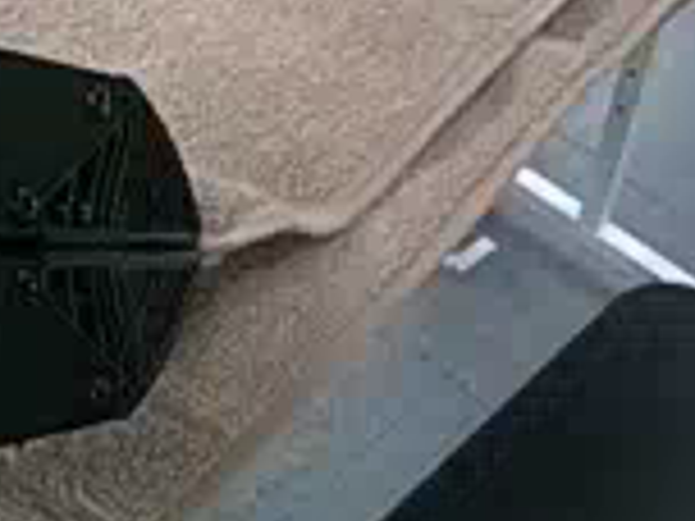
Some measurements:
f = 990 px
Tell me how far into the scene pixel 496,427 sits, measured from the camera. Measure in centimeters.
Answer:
roughly 73.9 centimeters
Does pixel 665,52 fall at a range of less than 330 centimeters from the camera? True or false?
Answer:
true
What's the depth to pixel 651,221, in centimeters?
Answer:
roughly 135.7 centimeters
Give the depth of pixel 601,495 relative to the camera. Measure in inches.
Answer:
roughly 27.6 inches
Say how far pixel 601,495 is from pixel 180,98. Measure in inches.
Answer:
roughly 20.7 inches
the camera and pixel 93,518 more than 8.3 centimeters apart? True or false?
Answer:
true
